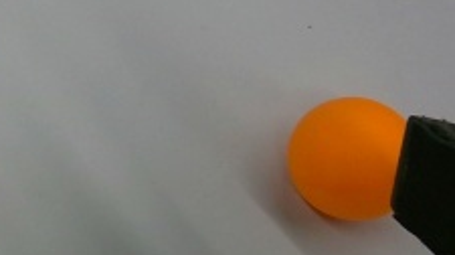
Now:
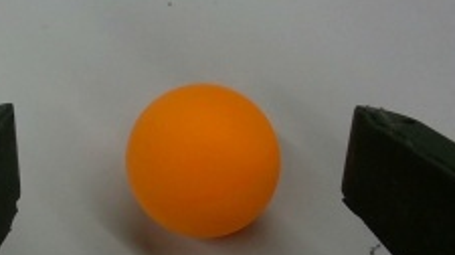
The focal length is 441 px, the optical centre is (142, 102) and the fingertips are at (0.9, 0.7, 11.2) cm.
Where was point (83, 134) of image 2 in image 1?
[236, 124]
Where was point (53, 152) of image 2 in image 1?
[210, 135]
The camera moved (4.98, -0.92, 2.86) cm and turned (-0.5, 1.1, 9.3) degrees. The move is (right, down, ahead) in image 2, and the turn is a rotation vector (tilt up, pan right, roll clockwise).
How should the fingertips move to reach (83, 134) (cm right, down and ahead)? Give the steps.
Same point in image 1: (236, 124)
Lens distortion: small
With the camera's turn undone = (236, 124) rotated by (0.5, -1.1, -9.3) degrees = (229, 105)
Disparity in x = 229 - 83 = 146 px
Pixels from centre = 229 - 142 = 87 px
Depth = (focal length × move right - pixels from centre × move ahead) / disparity = (441 × 4.98 - 87 × 2.86) / 146 = (2196.18 - 248.82) / 146 = 1947.36 / 146 = 13.3 cm
Right of the camera = (x - centre x) × depth / focal length = (83 - 142) × 13.3 / 441 = -1.8 cm
Down from the camera = (y - centre y) × depth / focal length = (134 - 102) × 13.3 / 441 = 1.0 cm
From the fingertips = (right, down, depth) - fingertips = (-1.8, 1.0, 13.3) - (0.9, 0.7, 11.2) = (-2.7, 0.3, 2.1) cm
Between the fingers? no
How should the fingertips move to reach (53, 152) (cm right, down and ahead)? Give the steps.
Same point in image 1: (210, 135)
Lens distortion: small
With the camera's turn undone = (210, 135) rotated by (0.5, -1.1, -9.3) degrees = (205, 120)
Disparity in x = 205 - 53 = 152 px
Pixels from centre = 205 - 142 = 63 px
Depth = (focal length × move right - pixels from centre × move ahead) / disparity = (441 × 4.98 - 63 × 2.86) / 152 = (2196.18 - 180.18) / 152 = 2016 / 152 = 13.3 cm
Right of the camera = (x - centre x) × depth / focal length = (53 - 142) × 13.3 / 441 = -2.7 cm
Down from the camera = (y - centre y) × depth / focal length = (152 - 102) × 13.3 / 441 = 1.5 cm
From the fingertips = (right, down, depth) - fingertips = (-2.7, 1.5, 13.3) - (0.9, 0.7, 11.2) = (-3.6, 0.8, 2.1) cm
Between the fingers? no
